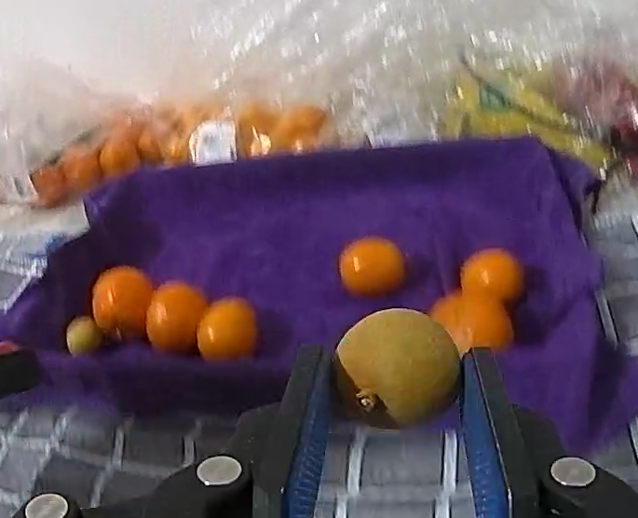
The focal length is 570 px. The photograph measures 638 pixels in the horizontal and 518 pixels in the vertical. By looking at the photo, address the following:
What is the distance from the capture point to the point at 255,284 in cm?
36.4

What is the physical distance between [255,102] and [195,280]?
0.189 m

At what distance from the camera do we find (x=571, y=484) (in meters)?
0.072

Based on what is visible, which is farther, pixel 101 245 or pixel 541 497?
pixel 101 245

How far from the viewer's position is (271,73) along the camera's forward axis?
0.478m

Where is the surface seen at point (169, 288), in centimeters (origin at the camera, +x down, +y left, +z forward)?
(1.7, 8.5, 31.8)

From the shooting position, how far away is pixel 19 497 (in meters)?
0.261

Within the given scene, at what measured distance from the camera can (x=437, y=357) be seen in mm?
114

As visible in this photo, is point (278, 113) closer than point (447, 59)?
No

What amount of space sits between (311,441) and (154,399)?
21.6cm

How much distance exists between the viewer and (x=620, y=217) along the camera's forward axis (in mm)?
332

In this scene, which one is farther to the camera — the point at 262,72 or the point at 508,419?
the point at 262,72

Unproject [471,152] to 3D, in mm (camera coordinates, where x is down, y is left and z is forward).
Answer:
(-74, -106, 384)

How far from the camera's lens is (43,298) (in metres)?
0.345

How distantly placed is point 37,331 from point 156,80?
33.0 cm

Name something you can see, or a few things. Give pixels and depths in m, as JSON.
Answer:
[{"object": "purple towel", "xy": [292, 218], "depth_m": 0.413}, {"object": "yellow-brown pear", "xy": [397, 369], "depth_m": 0.111}, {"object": "small yellow-green fruit", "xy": [83, 334], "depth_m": 0.330}]

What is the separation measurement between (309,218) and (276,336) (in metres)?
0.113

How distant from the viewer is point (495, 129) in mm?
401
